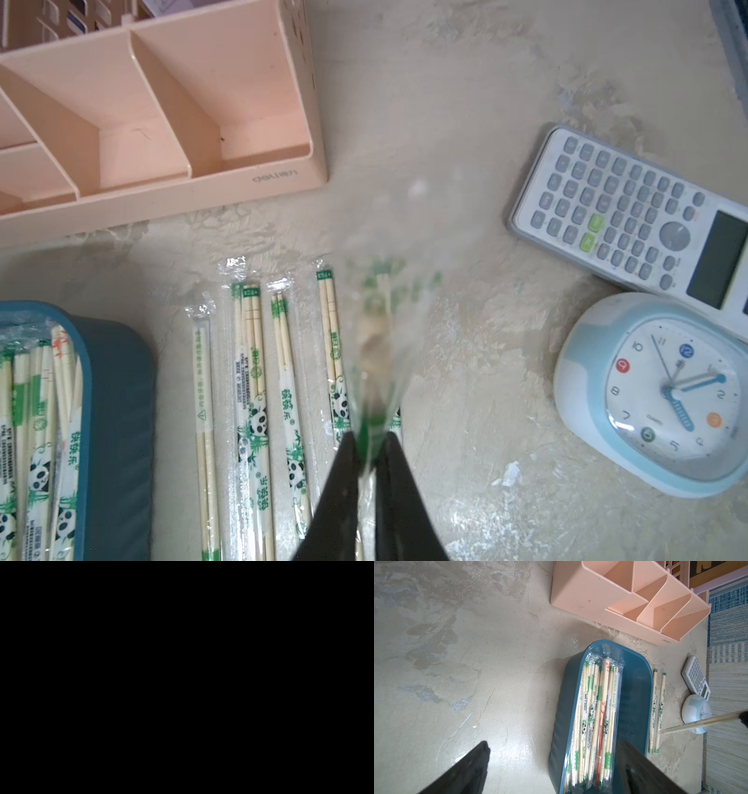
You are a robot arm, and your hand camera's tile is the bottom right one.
**Question:** hmm, the box at (634, 686)... left of my hand or right? Reply in plain English.
**Answer:** Right, no doubt.

**Question:** How far from the camera would you say the box at (634, 686) is? No need to be exact. Reply in plain English.
**Answer:** It's 25cm away.

